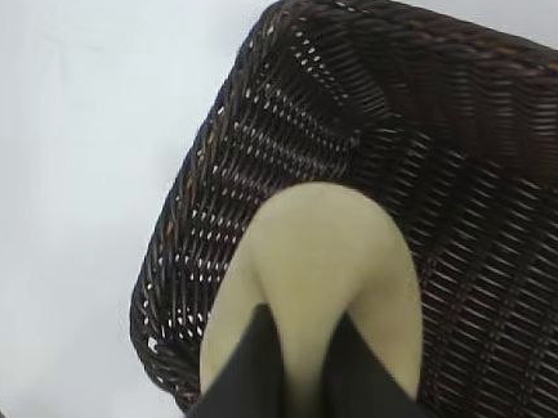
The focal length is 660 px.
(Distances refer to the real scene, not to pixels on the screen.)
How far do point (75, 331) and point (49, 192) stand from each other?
0.097 meters

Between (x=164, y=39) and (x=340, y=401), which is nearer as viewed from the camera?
(x=340, y=401)

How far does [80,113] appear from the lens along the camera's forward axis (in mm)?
453

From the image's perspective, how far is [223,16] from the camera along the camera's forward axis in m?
0.417

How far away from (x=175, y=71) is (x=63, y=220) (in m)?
0.124

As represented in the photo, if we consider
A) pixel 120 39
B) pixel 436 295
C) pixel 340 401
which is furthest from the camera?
pixel 120 39

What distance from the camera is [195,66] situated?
42.1 centimetres

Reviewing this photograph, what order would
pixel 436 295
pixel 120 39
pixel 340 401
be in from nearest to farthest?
pixel 340 401, pixel 436 295, pixel 120 39

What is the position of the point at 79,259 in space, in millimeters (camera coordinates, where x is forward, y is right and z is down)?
(432, -129, 32)

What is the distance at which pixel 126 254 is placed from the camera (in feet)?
1.372

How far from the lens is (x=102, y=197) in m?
0.434

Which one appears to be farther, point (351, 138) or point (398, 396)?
point (351, 138)

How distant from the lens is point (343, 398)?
0.086m

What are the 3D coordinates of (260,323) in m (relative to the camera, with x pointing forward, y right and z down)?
(0.108, -0.003, 0.019)

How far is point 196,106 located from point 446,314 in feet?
0.659

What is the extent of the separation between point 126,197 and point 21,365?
0.129m

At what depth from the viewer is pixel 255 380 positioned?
0.091 metres

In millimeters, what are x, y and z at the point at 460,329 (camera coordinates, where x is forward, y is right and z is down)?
(312, 85, 57)

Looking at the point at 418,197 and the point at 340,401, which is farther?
the point at 418,197

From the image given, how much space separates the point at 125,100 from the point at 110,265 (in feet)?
0.359

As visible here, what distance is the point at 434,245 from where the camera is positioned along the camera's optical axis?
0.323 m

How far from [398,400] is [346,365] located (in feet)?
0.036

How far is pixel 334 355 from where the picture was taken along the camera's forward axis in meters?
0.097
